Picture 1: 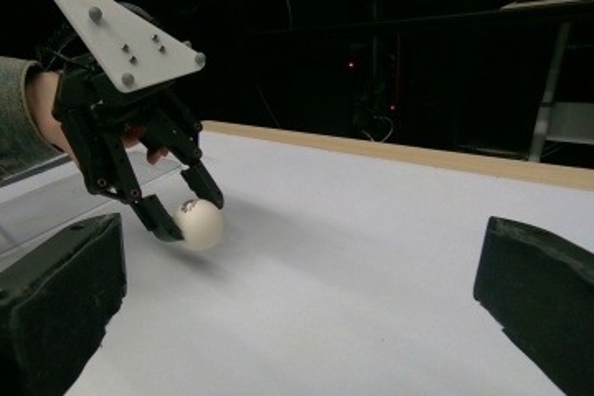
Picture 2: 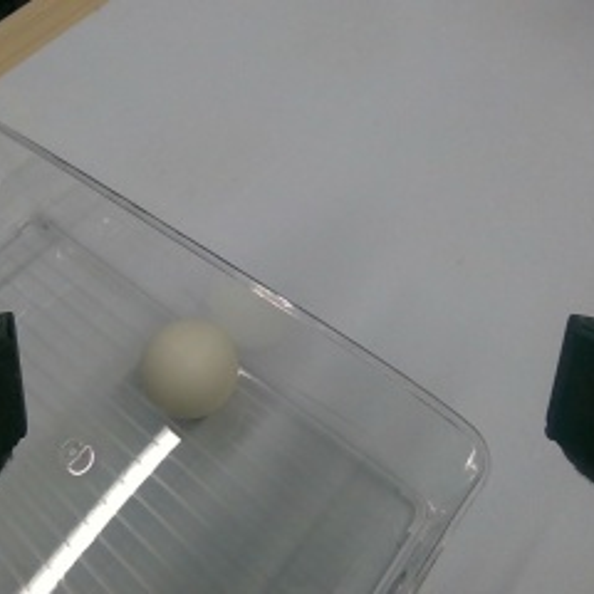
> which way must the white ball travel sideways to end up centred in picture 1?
Right
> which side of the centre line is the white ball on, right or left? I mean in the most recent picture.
Left
